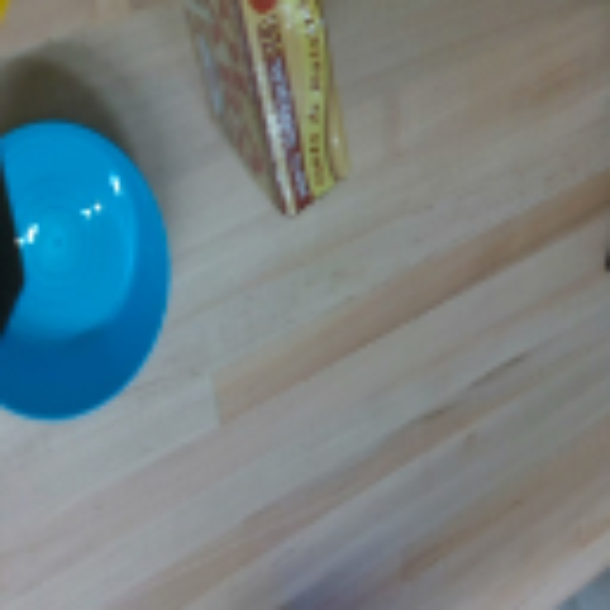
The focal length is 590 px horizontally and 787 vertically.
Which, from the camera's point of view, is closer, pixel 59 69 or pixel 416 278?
pixel 59 69

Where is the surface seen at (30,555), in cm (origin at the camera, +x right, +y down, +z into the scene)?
(-20.0, 13.7, 43.2)

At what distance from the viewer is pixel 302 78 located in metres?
0.282

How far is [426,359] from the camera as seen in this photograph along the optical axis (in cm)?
52.4

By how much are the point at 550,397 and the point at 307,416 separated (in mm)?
274

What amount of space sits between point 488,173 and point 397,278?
99mm

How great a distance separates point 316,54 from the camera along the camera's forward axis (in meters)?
0.281

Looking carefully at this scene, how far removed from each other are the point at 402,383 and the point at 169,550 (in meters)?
0.222

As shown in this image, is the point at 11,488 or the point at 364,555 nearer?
the point at 11,488

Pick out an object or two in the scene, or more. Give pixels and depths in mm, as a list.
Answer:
- patterned box (274, 97): 281 mm
- blue bowl (73, 269): 406 mm

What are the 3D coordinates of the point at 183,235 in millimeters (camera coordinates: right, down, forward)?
(-87, -36, 419)

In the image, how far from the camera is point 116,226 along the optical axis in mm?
406

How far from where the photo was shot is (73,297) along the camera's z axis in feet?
1.342

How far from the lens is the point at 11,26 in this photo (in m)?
0.342

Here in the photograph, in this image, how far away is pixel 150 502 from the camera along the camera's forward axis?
0.457 metres

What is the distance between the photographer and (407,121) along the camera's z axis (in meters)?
0.447

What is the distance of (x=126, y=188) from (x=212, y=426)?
155 mm
